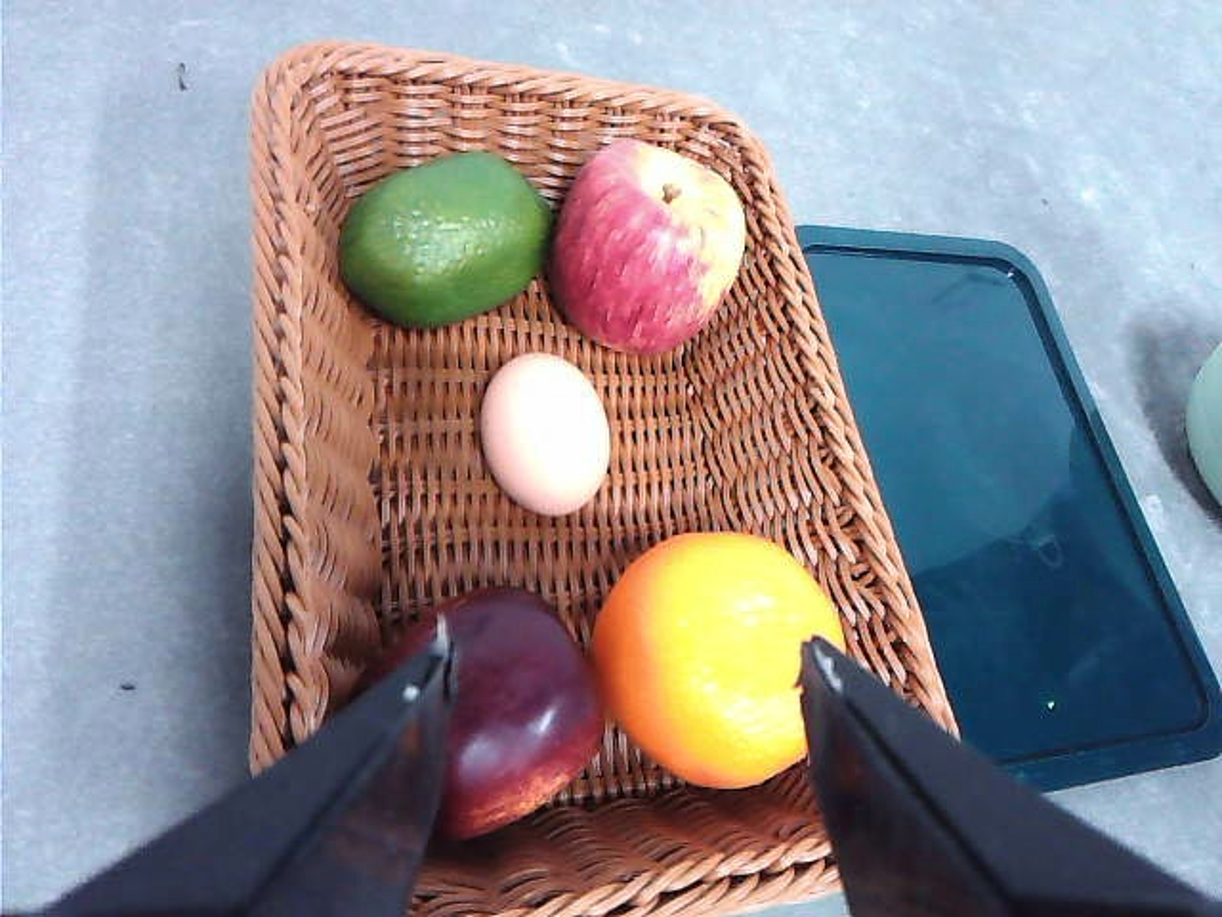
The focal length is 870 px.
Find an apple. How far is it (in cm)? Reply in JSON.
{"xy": [652, 230], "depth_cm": 30.2}
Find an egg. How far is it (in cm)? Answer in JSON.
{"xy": [545, 434], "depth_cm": 28.9}
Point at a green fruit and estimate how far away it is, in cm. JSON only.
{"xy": [443, 239], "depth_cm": 29.3}
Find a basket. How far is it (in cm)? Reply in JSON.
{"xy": [384, 516], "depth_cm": 29.6}
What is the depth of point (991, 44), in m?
0.60
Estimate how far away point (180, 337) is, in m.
0.31
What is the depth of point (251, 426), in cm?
30.7
